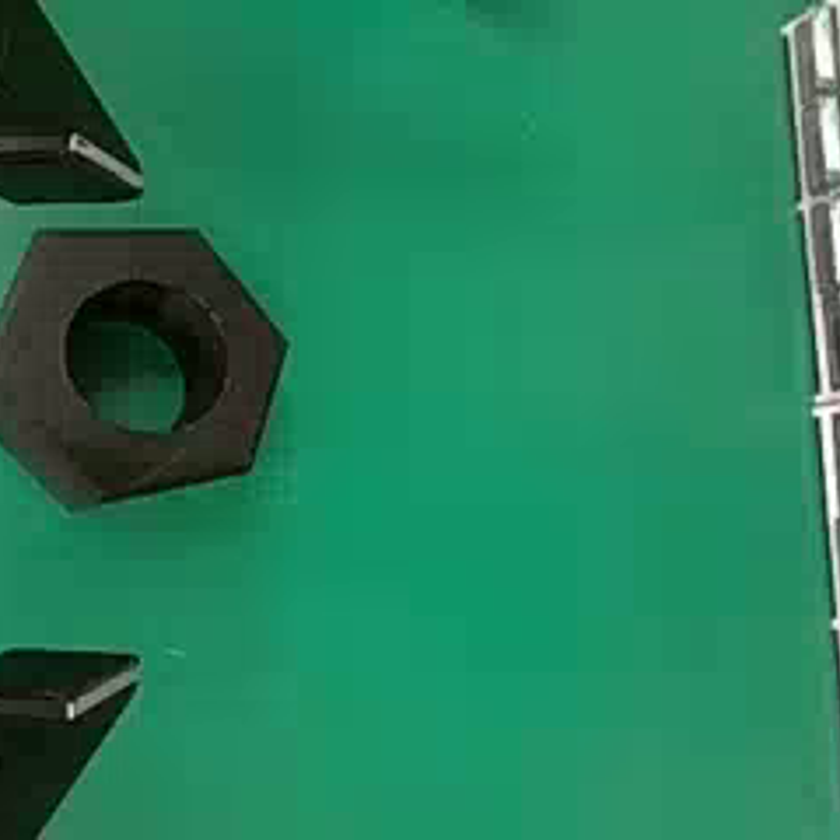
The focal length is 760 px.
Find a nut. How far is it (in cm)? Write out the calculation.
Pixel: (236, 351)
Edges: (122, 232), (122, 498)
Size in the image = 498 - 232 = 266 px
True size ≈ 8.5 cm
Depth = focal length × true size / size in the image = 760 × 8.5 / 266 = 24.3 cm
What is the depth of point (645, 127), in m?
0.50
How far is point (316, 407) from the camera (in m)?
0.33
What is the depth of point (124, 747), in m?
0.27
